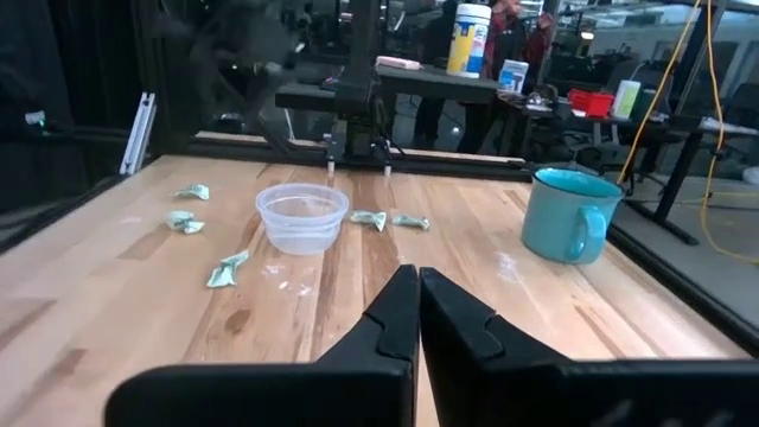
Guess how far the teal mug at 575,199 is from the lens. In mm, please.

448 mm

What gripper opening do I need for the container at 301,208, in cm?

8.9 cm

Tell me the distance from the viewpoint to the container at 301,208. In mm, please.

506 mm

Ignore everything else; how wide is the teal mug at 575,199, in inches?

3.8 in

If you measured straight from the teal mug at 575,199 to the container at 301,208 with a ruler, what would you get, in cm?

33.7 cm

